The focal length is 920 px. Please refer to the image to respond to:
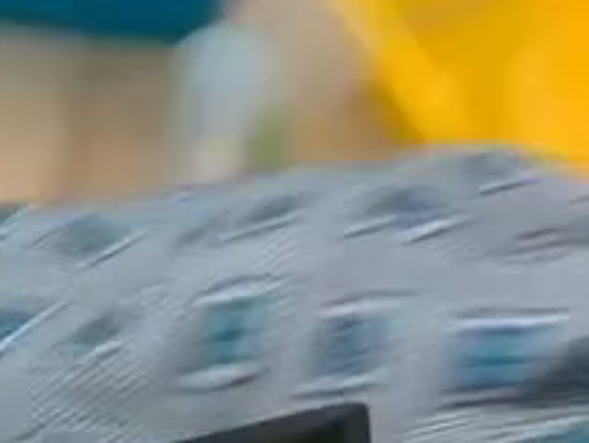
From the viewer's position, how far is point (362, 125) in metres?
0.318

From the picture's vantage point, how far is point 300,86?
1.058ft

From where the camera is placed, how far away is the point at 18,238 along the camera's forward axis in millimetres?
250

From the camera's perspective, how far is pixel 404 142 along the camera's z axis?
316 millimetres

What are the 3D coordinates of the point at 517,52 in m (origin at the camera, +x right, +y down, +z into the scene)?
(0.080, -0.062, 0.328)

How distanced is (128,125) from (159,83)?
0.059ft

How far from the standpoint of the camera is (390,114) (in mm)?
320

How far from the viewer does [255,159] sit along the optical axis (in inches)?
12.02

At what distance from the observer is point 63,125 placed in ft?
1.015

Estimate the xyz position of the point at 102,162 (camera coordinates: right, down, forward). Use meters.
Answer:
(-0.056, -0.017, 0.306)

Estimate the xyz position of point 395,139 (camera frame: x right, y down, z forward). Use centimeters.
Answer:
(3.5, -2.8, 31.6)

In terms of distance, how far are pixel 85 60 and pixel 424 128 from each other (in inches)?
4.26

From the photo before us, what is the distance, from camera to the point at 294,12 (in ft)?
1.094

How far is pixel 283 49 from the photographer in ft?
1.075

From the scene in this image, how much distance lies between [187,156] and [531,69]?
0.405ft
